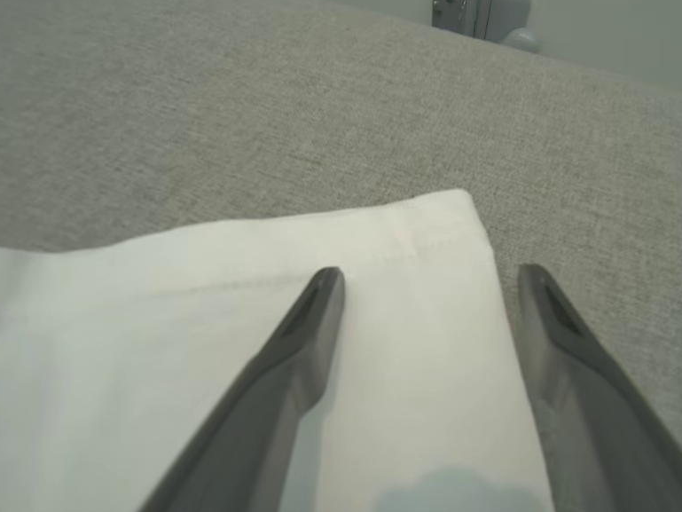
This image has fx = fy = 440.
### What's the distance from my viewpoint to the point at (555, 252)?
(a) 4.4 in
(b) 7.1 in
a

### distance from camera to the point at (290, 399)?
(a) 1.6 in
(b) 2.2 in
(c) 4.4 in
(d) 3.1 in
d

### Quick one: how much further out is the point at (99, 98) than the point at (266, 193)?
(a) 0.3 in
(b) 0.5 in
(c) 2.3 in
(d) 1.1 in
d

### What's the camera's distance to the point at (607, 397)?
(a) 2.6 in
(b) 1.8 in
a

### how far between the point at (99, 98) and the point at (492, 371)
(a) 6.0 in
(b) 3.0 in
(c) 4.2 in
a

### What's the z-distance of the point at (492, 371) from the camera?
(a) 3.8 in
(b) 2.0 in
a

